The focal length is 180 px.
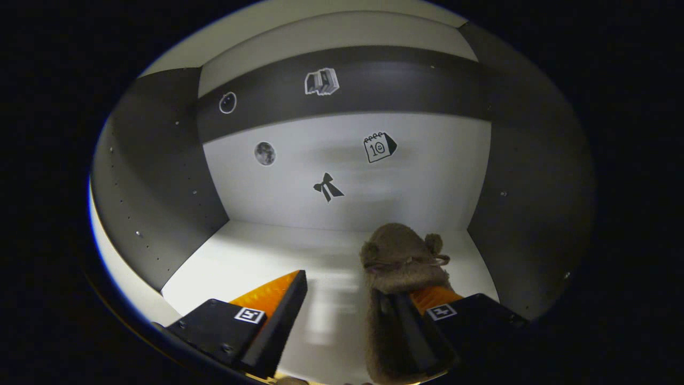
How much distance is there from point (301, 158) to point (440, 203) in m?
0.219

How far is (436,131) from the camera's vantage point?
7.10 inches

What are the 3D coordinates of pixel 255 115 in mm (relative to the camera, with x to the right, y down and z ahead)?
(-131, -138, 204)

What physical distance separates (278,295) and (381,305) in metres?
0.073

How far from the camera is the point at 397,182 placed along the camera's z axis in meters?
0.225

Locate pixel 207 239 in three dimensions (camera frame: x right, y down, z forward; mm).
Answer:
(-283, 101, 260)

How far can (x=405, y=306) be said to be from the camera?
7.8cm

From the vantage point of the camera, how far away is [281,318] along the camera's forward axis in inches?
2.72

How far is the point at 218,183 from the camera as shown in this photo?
0.283 m

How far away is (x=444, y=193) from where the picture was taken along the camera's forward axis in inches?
8.63

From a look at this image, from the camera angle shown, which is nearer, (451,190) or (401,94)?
(401,94)

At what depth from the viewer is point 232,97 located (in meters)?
0.190

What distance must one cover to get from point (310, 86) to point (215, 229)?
354 mm

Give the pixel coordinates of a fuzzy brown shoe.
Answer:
[401,257]

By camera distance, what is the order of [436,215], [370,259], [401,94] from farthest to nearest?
[436,215] > [401,94] > [370,259]

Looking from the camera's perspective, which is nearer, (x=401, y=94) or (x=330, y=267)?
(x=401, y=94)

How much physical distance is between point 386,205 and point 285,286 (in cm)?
18.5

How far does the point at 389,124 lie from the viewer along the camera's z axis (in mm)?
188
